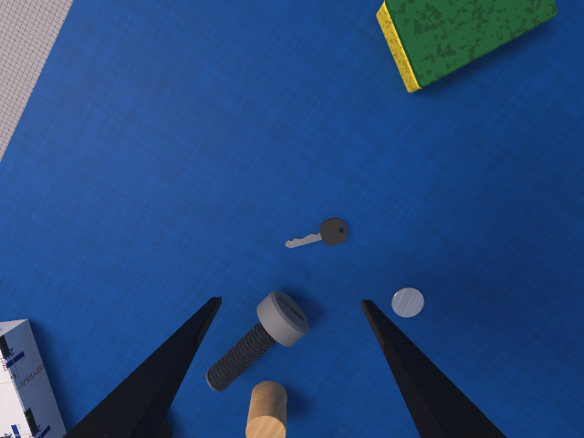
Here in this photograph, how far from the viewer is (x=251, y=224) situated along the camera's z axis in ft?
0.760

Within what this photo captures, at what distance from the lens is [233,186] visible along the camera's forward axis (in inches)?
8.89

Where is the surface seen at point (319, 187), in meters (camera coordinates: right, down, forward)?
(0.020, -0.023, 0.226)

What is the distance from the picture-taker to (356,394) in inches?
10.40

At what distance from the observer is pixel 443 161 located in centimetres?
22.2

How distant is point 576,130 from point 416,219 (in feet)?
0.409

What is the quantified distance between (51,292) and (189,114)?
177 millimetres

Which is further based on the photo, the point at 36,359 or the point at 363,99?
the point at 36,359

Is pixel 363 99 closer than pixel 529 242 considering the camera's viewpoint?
Yes

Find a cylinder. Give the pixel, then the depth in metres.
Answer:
(267,411), 0.229 metres

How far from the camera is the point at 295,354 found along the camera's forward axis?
0.256 m

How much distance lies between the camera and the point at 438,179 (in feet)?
0.739

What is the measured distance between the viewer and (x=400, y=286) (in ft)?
0.797

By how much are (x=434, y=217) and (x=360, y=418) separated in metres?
0.184

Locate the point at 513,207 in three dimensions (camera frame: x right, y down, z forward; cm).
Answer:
(16.4, -0.8, 23.0)

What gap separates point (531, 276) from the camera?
242 mm

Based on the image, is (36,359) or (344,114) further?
(36,359)

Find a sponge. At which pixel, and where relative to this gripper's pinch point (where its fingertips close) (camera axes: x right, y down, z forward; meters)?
(453, 32), offset (0.095, -0.156, 0.005)

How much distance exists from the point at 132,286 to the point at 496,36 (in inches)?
11.73

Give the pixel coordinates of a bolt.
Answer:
[255, 342]

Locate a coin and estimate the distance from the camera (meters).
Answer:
(407, 302), 0.244 meters

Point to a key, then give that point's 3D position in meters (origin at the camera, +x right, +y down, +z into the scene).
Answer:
[325, 234], at (0.025, 0.011, 0.230)
